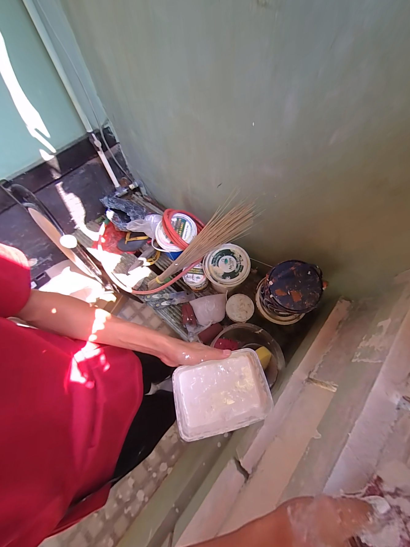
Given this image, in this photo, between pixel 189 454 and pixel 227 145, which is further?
pixel 189 454

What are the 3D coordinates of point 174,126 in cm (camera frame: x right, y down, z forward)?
(-10.2, -49.7, 64.8)

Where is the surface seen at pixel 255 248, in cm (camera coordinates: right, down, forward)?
(20.7, -10.3, 79.1)

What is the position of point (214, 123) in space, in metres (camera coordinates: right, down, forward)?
(0.026, -0.408, 0.524)

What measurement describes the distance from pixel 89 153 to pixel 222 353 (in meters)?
0.985

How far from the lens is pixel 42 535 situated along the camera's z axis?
0.845ft

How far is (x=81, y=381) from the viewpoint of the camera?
0.330 meters

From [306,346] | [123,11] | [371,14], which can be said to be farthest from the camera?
[306,346]

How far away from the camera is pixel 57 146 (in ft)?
2.521

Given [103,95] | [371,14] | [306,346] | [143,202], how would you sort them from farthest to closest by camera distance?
[143,202], [103,95], [306,346], [371,14]

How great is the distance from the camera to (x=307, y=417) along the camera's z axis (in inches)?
18.20

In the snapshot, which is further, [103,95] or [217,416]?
[103,95]

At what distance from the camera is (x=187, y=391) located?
375mm

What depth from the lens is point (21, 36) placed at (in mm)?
553

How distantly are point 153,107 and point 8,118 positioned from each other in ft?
1.598

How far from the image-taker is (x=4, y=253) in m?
0.278

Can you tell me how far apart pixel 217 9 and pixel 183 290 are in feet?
2.778

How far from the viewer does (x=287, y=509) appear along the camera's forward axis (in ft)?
0.673

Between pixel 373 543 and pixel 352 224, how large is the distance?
1.675 feet

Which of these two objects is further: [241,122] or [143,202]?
[143,202]

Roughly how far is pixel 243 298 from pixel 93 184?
0.930 m

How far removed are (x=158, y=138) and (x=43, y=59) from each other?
38.5 centimetres

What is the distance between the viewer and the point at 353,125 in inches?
13.12
